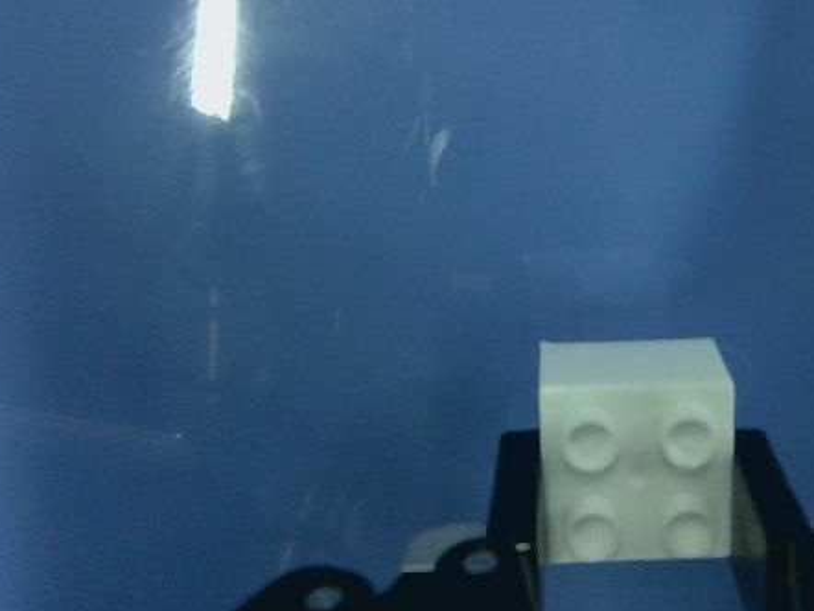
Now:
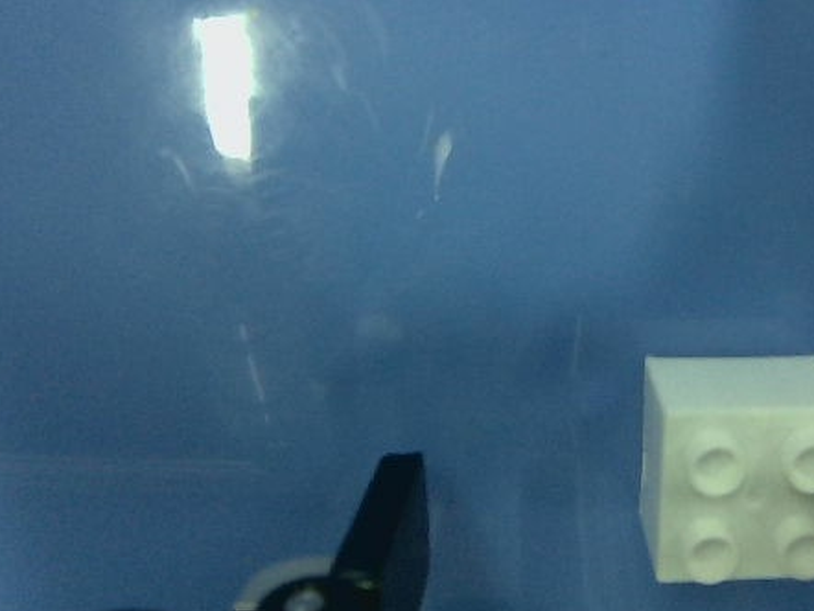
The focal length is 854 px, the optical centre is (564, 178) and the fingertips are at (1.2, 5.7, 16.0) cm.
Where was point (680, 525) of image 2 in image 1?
[561, 501]
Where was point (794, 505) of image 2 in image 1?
[675, 482]
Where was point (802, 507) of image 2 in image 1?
[682, 484]
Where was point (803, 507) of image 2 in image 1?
[684, 484]
